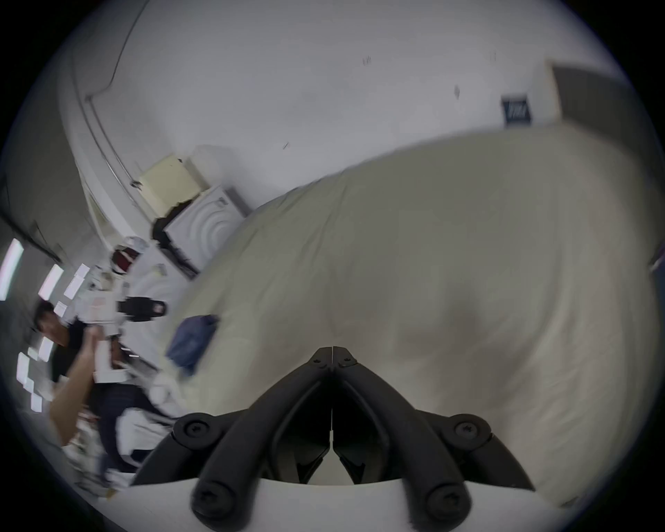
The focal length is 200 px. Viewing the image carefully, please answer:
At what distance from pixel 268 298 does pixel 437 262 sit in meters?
0.362

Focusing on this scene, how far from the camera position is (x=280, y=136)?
99.1cm

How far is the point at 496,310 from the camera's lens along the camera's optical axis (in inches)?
7.38

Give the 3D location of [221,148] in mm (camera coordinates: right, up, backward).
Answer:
(-825, 868, -1132)

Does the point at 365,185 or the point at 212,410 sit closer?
the point at 212,410

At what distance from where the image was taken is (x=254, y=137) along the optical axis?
1.027 metres

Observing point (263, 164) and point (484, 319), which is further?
point (263, 164)

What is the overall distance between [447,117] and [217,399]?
1.303 m

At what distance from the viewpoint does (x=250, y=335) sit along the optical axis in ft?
1.240

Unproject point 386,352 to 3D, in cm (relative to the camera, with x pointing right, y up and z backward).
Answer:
(6.9, -11.1, -23.3)

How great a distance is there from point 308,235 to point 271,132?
89.5cm

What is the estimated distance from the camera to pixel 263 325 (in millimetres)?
382

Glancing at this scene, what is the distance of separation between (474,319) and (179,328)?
2.461 feet

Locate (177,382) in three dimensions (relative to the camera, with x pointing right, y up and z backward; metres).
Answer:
(-0.438, -0.329, -0.375)

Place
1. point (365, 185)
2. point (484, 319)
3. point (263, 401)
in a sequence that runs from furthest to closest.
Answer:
point (365, 185)
point (484, 319)
point (263, 401)

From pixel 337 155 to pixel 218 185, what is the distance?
0.905 m

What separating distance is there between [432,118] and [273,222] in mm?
917

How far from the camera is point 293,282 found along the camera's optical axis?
43.6cm

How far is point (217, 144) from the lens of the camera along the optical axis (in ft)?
3.639

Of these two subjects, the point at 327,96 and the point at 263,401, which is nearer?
the point at 263,401

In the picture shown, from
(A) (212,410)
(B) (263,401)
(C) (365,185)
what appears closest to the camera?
(B) (263,401)

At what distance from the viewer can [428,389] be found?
0.574 ft

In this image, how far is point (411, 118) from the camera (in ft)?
2.392
